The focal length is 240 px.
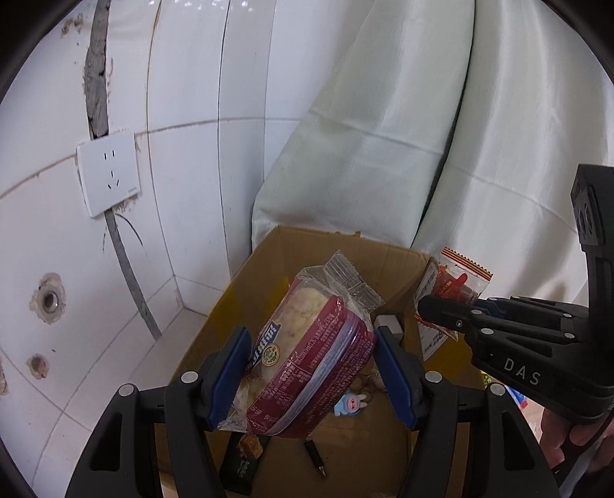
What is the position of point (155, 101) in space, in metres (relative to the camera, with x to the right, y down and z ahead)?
(-0.200, -0.215, 0.200)

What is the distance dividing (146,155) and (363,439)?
1.547 feet

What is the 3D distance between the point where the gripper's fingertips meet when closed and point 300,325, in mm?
44

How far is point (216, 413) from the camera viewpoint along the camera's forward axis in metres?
0.061

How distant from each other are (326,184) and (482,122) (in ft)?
0.698

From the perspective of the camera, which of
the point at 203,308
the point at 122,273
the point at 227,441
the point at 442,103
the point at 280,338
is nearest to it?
the point at 280,338

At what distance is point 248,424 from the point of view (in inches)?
3.20

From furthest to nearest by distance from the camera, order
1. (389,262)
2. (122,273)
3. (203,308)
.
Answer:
(203,308), (389,262), (122,273)

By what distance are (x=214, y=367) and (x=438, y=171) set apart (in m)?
0.311

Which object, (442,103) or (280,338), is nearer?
(280,338)

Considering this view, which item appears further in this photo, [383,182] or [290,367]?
[383,182]

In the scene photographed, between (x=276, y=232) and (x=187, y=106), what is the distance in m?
0.212

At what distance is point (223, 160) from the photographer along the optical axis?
0.238 meters

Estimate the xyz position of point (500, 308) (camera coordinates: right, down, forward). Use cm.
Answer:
(12.2, 2.7, 11.3)

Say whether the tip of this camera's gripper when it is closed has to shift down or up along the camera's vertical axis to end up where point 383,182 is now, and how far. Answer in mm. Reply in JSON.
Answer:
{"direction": "up", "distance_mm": 128}

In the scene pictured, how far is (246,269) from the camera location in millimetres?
255

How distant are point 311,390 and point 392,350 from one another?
0.036 m

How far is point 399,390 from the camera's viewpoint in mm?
71

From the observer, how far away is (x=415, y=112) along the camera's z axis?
0.602 feet

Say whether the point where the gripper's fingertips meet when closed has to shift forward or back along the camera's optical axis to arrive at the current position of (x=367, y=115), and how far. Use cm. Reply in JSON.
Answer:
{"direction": "forward", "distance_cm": 5.8}

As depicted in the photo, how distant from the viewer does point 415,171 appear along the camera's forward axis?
0.229 meters

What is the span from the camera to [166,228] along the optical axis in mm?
309

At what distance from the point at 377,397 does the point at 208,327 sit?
244mm

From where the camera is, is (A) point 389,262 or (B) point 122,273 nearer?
(B) point 122,273

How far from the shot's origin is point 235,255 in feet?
1.057

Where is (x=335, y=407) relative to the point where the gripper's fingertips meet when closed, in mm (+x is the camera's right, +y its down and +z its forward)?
(33, 142, 128)

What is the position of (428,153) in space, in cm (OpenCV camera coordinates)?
(12.9, -12.4, 21.2)
